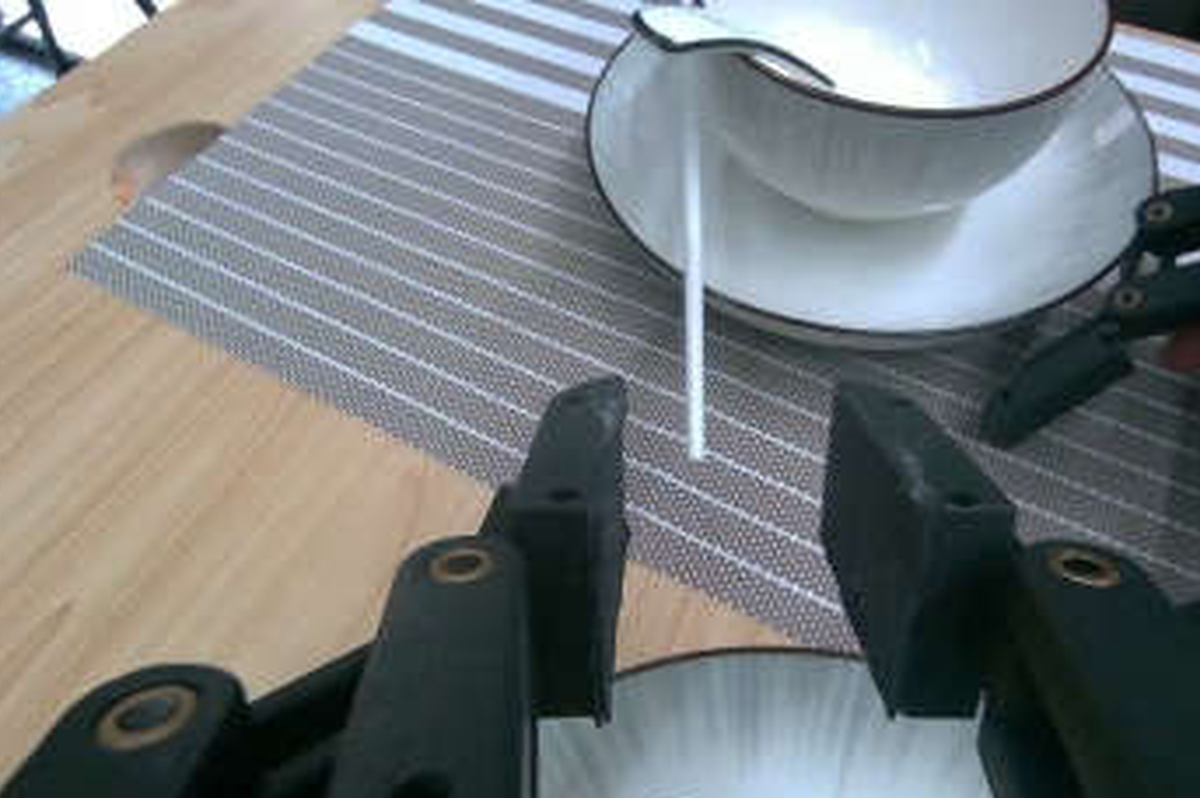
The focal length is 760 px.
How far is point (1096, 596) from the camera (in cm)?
6.5
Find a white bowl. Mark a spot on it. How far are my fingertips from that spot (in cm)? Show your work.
Where the fingertips would meet: at (722, 472), depth ≈ 11.4 cm
White bowl: at (960, 71), depth ≈ 24.0 cm
Forward = object depth - fingertip depth = 24.0 - 11.4 = 12.6 cm
Right of the fingertips ≈ 8.6 cm
Down from the fingertips ≈ -11.9 cm
Distance = √(forward² + right² + down²) = √(12.6² + 8.6² + (-11.9)²) = 19.3 cm
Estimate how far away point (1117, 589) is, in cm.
6.6
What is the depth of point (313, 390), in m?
0.23
